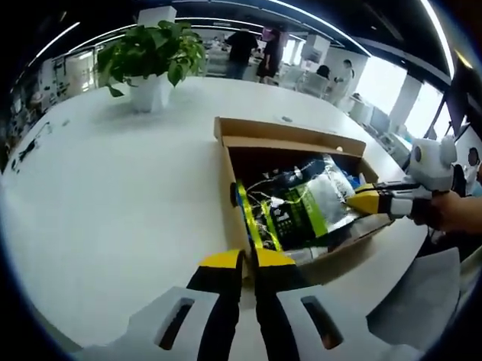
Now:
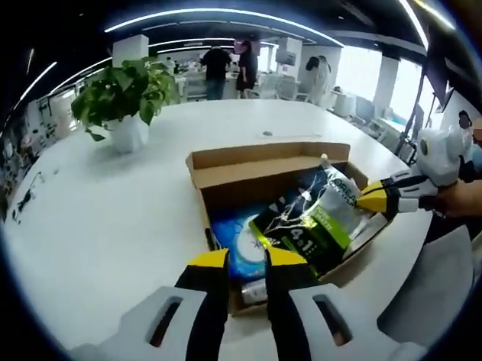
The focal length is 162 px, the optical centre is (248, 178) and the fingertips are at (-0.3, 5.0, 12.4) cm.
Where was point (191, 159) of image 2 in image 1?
[218, 123]
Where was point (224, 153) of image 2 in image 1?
[250, 125]
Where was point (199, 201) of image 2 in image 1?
[224, 159]
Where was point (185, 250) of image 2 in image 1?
[199, 213]
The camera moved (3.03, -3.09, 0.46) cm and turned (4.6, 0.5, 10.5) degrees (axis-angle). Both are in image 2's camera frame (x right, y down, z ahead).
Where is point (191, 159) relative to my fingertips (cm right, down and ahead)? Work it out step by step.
Same point in image 1: (218, 123)
Lens distortion: too large to triangulate
Depth ≈ 30.5 cm
Right of the camera ≈ -11.2 cm
Down from the camera ≈ -3.6 cm
From the fingertips = (right, down, depth) - fingertips = (-11.2, -3.6, 30.5) - (-0.3, 5.0, 12.4) = (-10.9, -8.6, 18.1) cm
If I closed now, would that point be between the fingertips? no
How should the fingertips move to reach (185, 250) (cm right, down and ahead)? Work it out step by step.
Same point in image 1: (199, 213)
Lens distortion: too large to triangulate
Depth ≈ 21.8 cm
Right of the camera ≈ -9.7 cm
Down from the camera ≈ 11.2 cm
From the fingertips = (right, down, depth) - fingertips = (-9.7, 11.2, 21.8) - (-0.3, 5.0, 12.4) = (-9.4, 6.2, 9.4) cm
If I closed now, would that point be between the fingertips? no
